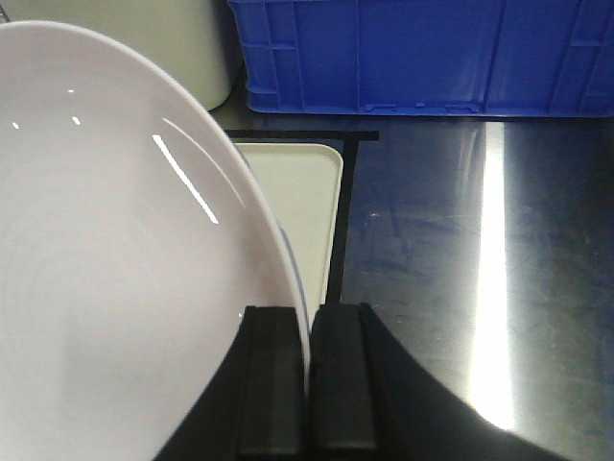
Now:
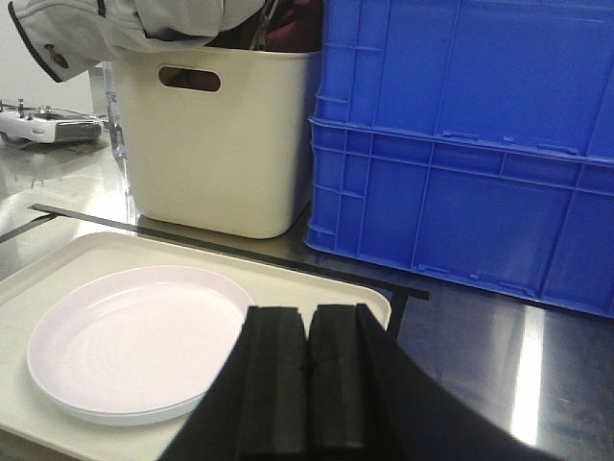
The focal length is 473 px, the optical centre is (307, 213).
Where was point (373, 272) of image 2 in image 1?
[322, 123]
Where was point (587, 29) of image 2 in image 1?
out of view
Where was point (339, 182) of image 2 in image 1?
[266, 37]
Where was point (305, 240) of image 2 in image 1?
[248, 105]
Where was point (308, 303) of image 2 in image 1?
[264, 173]
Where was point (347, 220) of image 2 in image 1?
[285, 75]
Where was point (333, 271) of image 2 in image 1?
[283, 131]
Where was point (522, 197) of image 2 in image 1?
[456, 12]
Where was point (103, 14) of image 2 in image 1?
out of view
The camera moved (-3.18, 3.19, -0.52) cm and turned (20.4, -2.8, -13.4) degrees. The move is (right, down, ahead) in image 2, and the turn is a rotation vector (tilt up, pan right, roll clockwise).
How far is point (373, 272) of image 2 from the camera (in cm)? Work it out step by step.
In image 1: (322, 123)
Lens distortion: small
With the camera's turn undone = (322, 123) rotated by (-20.4, 2.8, 13.4) degrees = (346, 300)
Parallax in y = 300 − 272 = 28 px
Pixels from centre = 300 − 213 = 87 px
Depth = (focal length × move down − pixels from centre × move ahead) ÷ parallax = (473 × 3.19 − 87 × (-0.52)) ÷ 28 = (1508.87 − (-45.24)) ÷ 28 = 1554.11 ÷ 28 = 55.5 cm
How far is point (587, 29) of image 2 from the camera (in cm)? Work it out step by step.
In image 1: out of view, so can't triangulate
Depth ≈ 40.9 cm
